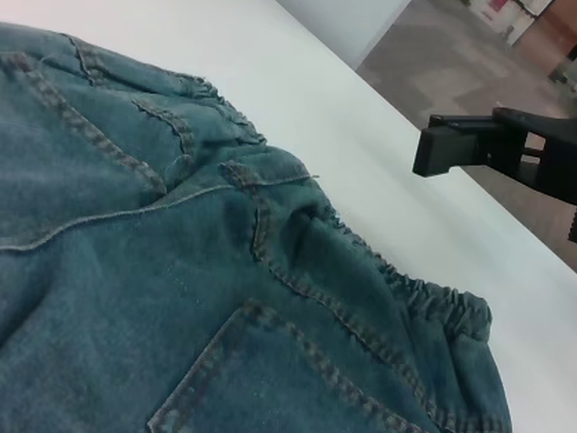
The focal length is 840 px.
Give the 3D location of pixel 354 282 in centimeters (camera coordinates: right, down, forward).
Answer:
(3.4, 3.4, 43.2)

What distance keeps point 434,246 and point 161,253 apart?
28.0cm

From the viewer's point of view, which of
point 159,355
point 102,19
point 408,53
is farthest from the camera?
point 408,53

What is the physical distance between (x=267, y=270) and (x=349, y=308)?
47 mm

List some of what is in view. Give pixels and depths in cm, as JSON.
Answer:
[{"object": "waistband", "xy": [362, 286], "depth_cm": 43.2}]

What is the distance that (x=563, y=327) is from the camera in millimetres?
620

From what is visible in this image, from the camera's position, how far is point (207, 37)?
0.61 meters

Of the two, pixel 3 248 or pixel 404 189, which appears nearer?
pixel 3 248

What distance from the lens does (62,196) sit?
348 mm

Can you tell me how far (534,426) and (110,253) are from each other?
10.58 inches

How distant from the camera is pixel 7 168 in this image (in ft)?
1.12

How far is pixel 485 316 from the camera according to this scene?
0.45 metres

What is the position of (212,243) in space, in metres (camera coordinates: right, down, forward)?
(-0.034, 0.012, 0.377)

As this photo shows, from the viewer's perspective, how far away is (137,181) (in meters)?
0.38

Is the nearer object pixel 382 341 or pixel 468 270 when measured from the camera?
pixel 382 341

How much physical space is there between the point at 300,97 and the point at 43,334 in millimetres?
415

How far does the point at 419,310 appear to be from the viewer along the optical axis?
0.44m

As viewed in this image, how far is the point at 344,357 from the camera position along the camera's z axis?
1.276 ft
